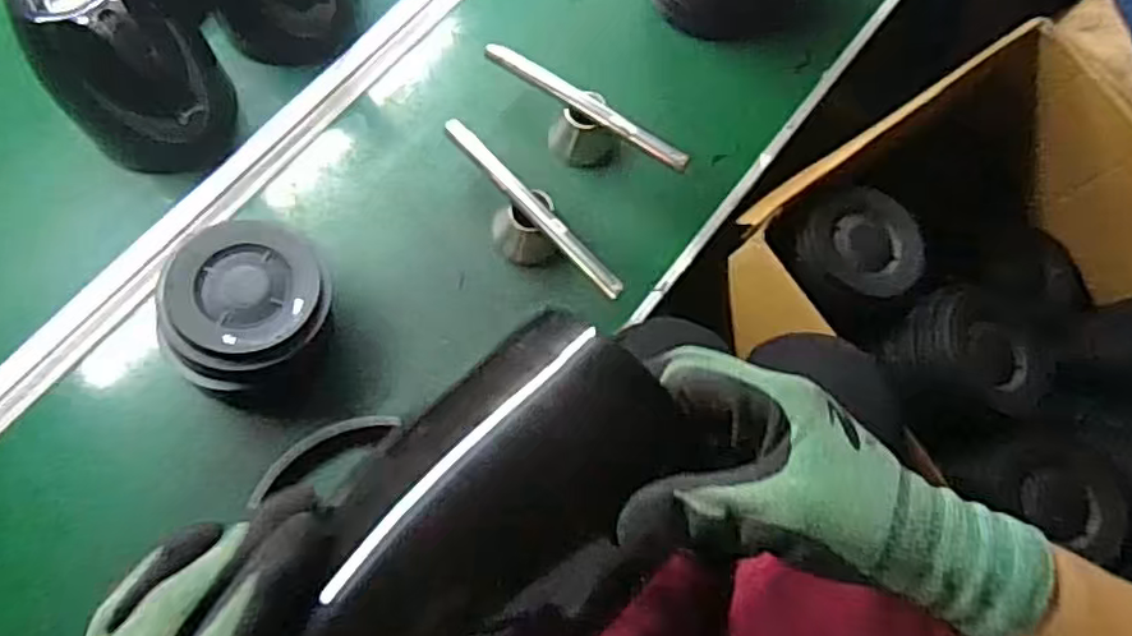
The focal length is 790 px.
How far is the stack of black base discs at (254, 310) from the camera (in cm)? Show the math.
Edge pixels: (243, 220), (243, 400)
Physical size ≈ 14.0 cm
Size in pixels = 400 − 220 = 180 px
Distance = focal length × physical size ÷ size in pixels = 790 × 14.0 ÷ 180 = 61.4 cm
